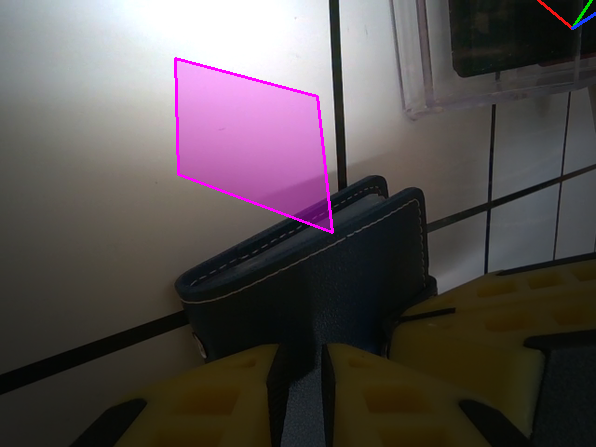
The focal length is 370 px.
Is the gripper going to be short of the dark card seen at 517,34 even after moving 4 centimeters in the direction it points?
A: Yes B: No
A: Yes
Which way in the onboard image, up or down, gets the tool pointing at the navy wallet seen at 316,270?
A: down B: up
B: up
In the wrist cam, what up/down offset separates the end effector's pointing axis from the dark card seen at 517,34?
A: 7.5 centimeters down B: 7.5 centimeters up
B: 7.5 centimeters up
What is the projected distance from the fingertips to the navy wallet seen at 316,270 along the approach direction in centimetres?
0.9 centimeters.
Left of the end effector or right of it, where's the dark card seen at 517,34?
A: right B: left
A: right
